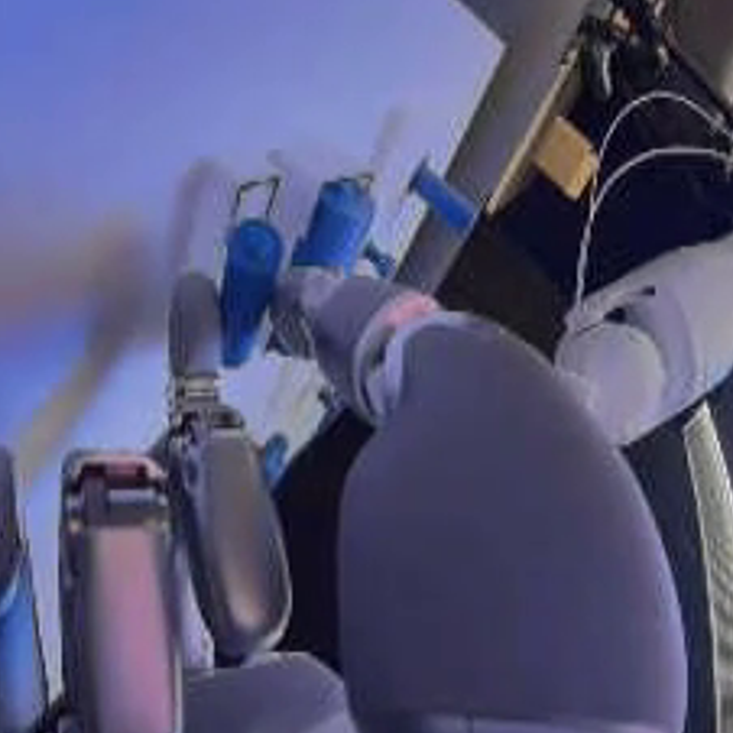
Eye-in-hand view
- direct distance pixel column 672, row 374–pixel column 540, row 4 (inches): 10.8
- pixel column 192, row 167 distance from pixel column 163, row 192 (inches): 0.4
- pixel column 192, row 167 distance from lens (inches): 4.2
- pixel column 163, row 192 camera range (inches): 4.0
